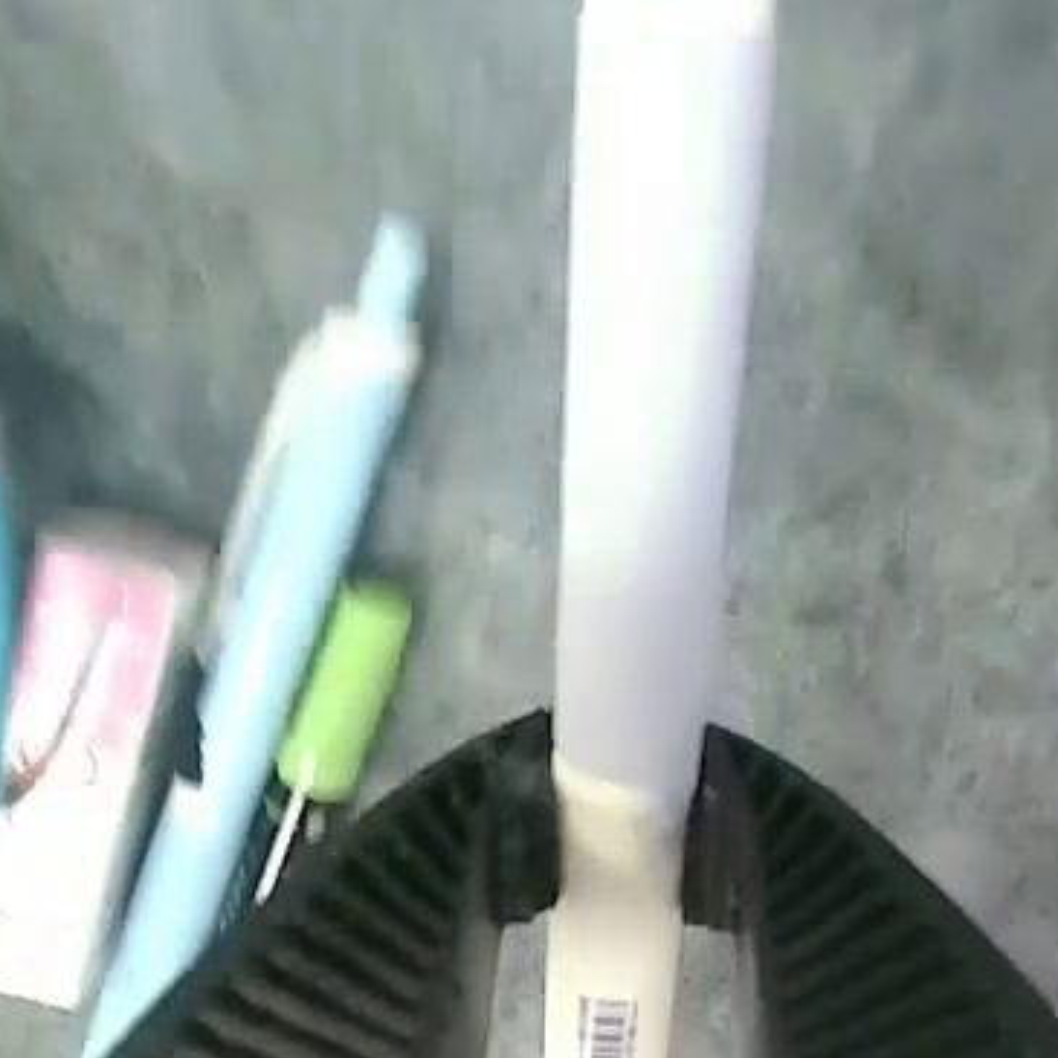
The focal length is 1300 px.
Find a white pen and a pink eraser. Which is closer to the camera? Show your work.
White pen: pixel (659, 297), depth ≈ 9.8 cm
Pink eraser: pixel (71, 757), depth ≈ 15.4 cm
Compare the depths: 9.8 < 15.4
Closer to the camera: white pen
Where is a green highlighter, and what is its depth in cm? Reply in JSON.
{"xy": [349, 685], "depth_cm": 15.6}
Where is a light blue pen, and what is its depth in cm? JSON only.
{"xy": [297, 523], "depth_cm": 15.4}
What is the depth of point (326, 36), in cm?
14.6
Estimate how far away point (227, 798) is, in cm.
16.2
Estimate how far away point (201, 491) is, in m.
0.162
